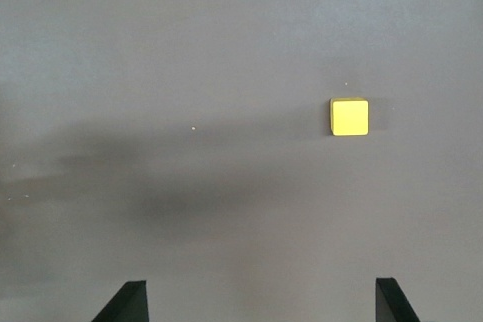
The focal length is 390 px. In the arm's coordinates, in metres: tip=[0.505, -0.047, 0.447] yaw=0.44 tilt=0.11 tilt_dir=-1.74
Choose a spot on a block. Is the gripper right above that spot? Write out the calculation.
Block: at (350, 116)
Where the gripper would land: (296, 124)
Error right in the picture ≈ 0.078 m
Error up in the picture ≈ 0.018 m
Picture right, in the arm's axes = (cos(yaw), sin(yaw)) = (cos(0.44), sin(0.44)) = (0.905, 0.426)
Picture up, in the arm's axes = (-sin(yaw), cos(yaw)) = (-0.426, 0.905)
Move = error right · picture right + error up · picture up = 0.078 · (0.905, 0.426) + 0.018 · (-0.426, 0.905) = (0.063, 0.050) m
Goal = tip + move = (0.505, -0.047) + (0.063, 0.050) = (0.568, 0.003) m
Length of the move = √(0.063² + 0.050²) = 0.080 m
Lined up (within 0.02 m)? 0.080 ≥ 0.02, so no
